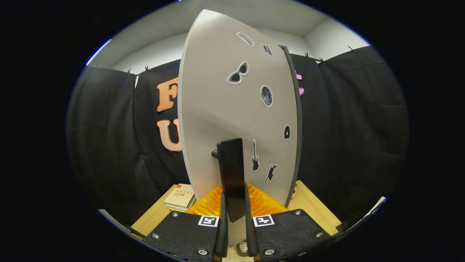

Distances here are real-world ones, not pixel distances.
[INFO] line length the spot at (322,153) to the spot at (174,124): 1.26 m.
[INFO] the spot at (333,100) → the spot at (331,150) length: 0.48 m.
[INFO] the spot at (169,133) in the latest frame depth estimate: 0.83 m.
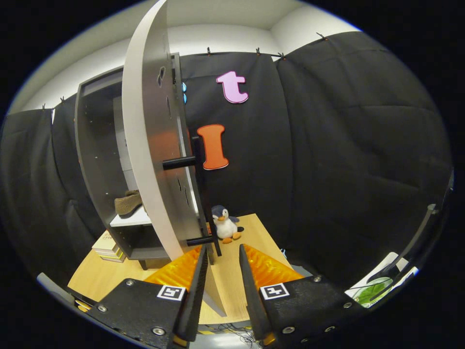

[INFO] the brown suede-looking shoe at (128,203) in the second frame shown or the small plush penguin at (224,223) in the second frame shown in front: The brown suede-looking shoe.
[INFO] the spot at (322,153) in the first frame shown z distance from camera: 0.83 m.
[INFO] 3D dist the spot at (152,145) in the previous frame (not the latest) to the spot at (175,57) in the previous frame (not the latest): 0.95 m.
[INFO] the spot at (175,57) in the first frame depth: 0.77 m.
